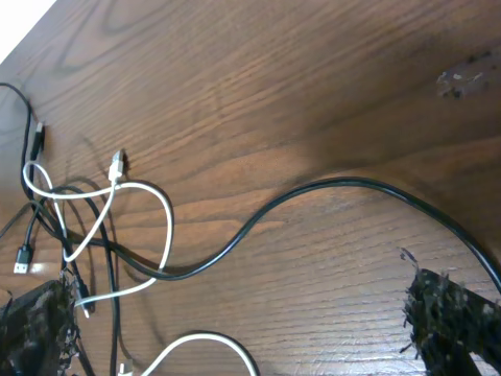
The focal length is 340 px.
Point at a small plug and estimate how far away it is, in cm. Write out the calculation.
Location: (25, 252)
Edges: (20, 273), (27, 244)
Apparent span = sqrt((27 - 20)^2 + (273 - 244)^2) = 30 px
Real span: about 3.4 cm
Distance = focal length * real span / apparent span = 340 * 3.4 / 30 = 38.5 cm
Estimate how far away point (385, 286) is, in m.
0.164
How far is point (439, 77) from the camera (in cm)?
16.1
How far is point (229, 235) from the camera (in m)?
0.223
